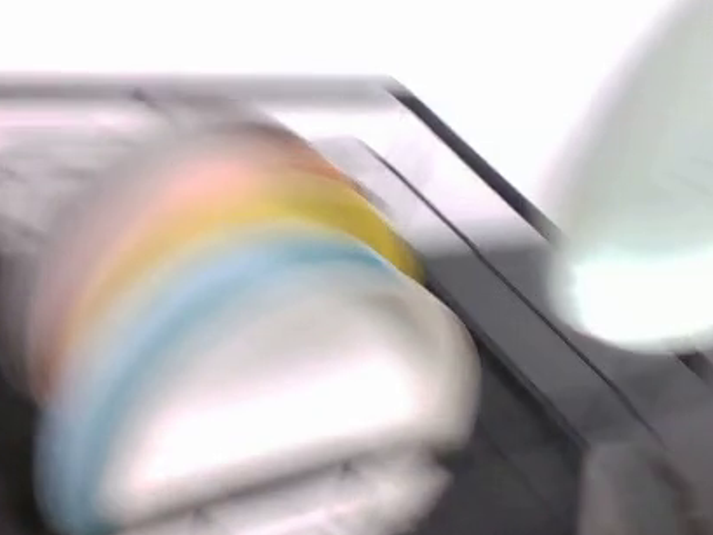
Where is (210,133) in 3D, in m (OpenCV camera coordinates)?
(-0.073, -0.067, 0.522)

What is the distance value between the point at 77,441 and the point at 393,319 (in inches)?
5.73

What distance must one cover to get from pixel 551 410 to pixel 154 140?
14.22 inches

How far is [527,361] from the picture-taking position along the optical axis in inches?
31.46

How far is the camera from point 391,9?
0.71 meters

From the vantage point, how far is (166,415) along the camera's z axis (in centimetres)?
42.2

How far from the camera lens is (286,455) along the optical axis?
1.555ft

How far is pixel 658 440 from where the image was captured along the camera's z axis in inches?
30.35

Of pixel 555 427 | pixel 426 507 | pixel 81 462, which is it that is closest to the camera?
pixel 81 462

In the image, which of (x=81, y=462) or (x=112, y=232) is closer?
(x=81, y=462)

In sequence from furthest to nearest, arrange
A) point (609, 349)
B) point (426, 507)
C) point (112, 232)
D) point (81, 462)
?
point (609, 349) > point (426, 507) > point (112, 232) > point (81, 462)

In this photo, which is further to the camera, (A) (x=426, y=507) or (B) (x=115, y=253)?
(A) (x=426, y=507)

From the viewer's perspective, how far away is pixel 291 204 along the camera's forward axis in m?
0.49

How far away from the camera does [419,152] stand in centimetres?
81.5

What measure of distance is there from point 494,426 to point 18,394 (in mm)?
311

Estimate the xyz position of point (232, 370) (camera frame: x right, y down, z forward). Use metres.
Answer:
(-0.051, 0.043, 0.437)

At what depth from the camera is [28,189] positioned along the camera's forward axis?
649mm

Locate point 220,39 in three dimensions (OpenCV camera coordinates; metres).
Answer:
(-0.085, -0.143, 0.655)

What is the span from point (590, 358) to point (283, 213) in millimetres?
419

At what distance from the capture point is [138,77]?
2.099 feet

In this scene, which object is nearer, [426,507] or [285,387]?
[285,387]

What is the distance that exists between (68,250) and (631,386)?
1.595 feet

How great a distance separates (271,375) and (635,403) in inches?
16.96
